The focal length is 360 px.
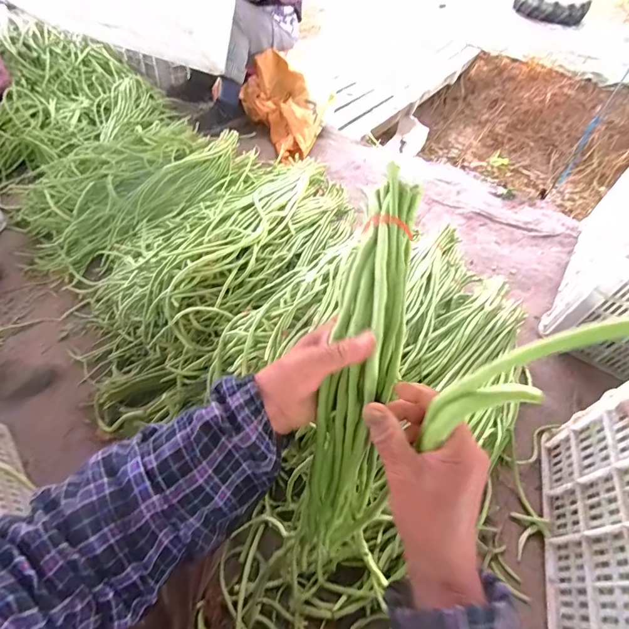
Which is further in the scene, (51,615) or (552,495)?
(552,495)

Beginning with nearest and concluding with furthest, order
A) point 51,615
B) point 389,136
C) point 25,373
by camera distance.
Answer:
point 51,615
point 25,373
point 389,136

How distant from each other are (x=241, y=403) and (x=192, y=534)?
10.3cm

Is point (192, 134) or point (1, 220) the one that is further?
point (192, 134)

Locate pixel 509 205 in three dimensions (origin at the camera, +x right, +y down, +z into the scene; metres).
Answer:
(0.694, -0.386, 1.296)

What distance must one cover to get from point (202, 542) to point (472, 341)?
2.095ft

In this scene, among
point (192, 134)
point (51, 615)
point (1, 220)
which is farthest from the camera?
point (192, 134)

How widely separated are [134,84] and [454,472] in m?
1.758

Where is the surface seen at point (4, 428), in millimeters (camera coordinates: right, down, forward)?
(-642, 237, 754)

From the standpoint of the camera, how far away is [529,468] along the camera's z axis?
2.452 feet

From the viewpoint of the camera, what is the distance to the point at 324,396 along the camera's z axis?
0.311m

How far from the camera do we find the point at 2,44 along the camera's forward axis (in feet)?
3.914

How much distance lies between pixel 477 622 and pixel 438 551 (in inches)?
1.48

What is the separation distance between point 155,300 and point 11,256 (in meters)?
0.606

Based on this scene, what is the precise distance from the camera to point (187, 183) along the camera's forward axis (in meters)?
1.078

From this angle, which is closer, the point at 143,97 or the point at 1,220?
the point at 1,220

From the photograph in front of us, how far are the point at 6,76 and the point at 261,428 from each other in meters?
1.549

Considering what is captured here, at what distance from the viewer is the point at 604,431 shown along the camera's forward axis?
0.610 metres

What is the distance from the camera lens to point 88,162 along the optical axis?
3.335ft

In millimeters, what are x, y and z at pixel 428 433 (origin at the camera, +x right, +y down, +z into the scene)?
(80, 84, 257)

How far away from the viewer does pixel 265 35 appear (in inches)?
50.94

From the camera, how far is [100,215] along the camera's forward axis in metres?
0.998

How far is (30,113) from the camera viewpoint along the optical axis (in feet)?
3.969
